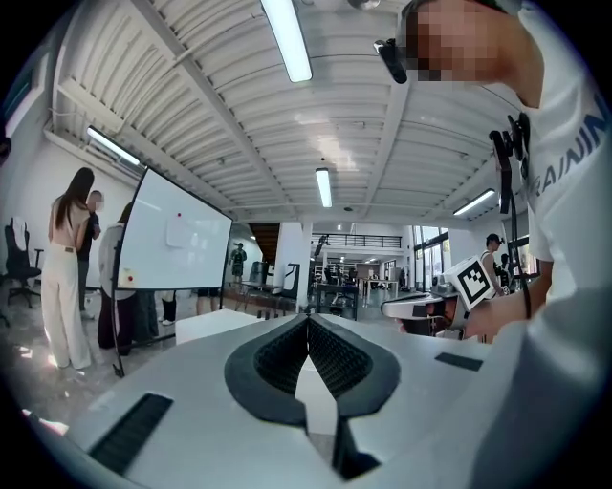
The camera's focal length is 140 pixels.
> From the camera's point of view, which is nearer: the bathtub at (206, 325) or the point at (308, 240)?
The bathtub at (206, 325).
> Guess how far the point at (257, 232) is from the lens.
549 centimeters.
> Work out how far the point at (419, 144) is from the bathtub at (206, 325).
332 centimeters.
> What depth does the camera see the point at (211, 245) at?
149 centimeters.
